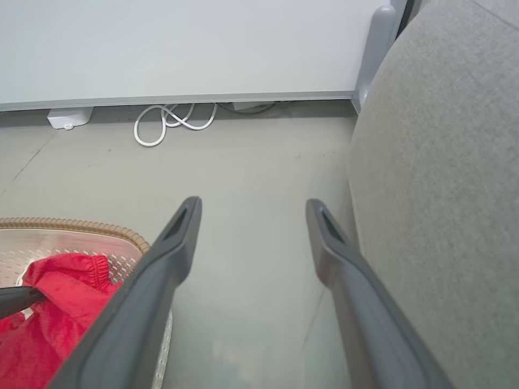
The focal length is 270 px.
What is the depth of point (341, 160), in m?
0.55
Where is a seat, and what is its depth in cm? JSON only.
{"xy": [479, 189], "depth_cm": 13.0}
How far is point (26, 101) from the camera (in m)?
0.60
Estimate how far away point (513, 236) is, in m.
0.11
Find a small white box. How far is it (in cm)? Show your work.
Position in the image: (70, 115)
Opposite edges: (48, 120), (90, 117)
Size in the image = √((90 - 48)² + (120 - 117)²) = 42 px
Actual size ≈ 9.9 cm
Depth = focal length · actual size / size in the image = 270 · 9.9 / 42 = 63.6 cm
